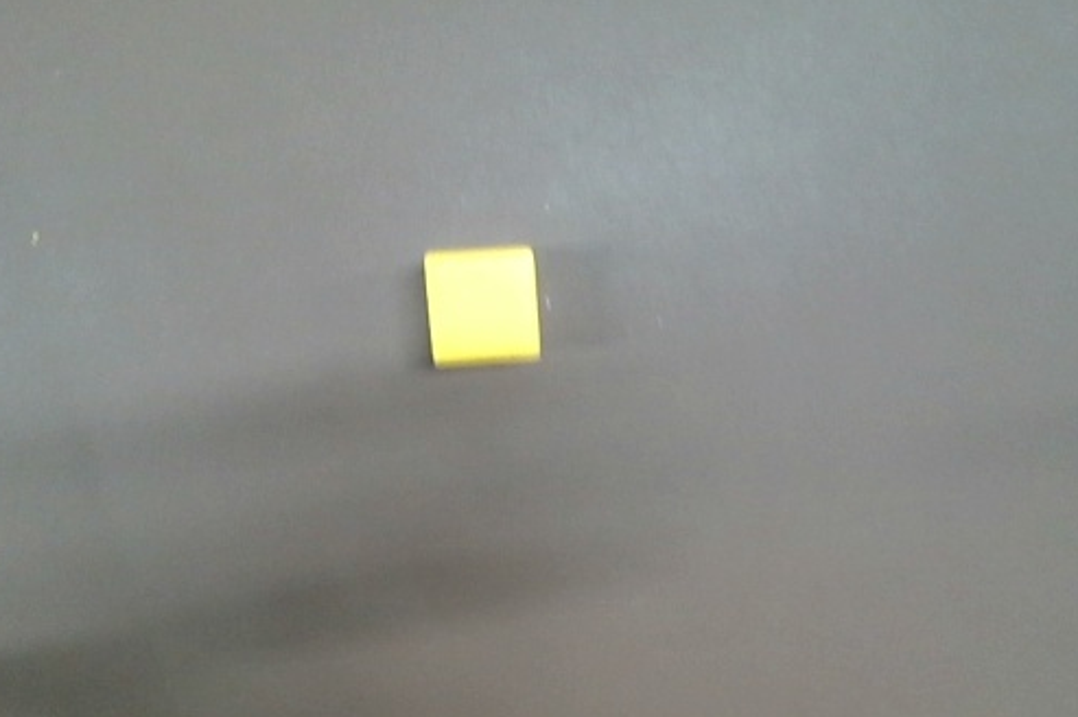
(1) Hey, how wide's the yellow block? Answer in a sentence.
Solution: I'd say 49 millimeters.
